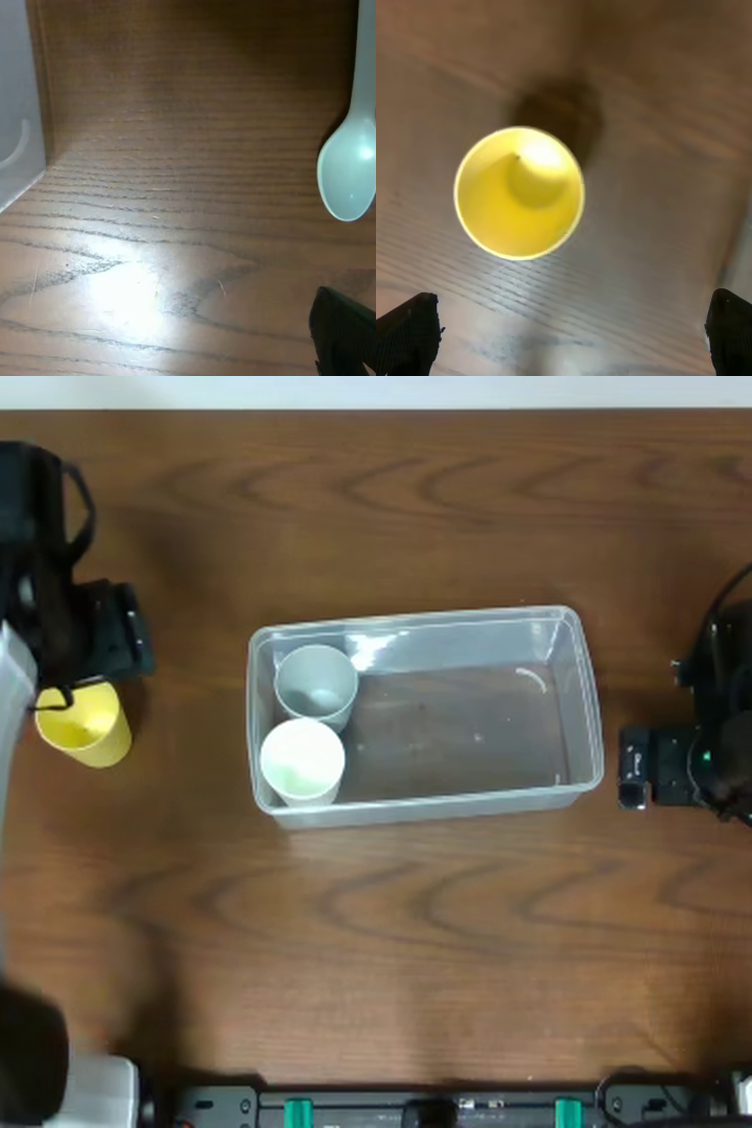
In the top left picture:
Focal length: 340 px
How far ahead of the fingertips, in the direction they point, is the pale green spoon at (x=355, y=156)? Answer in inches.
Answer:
3.8 in more.
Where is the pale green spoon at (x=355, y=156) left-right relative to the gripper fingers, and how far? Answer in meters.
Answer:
That's 0.111 m to the right.
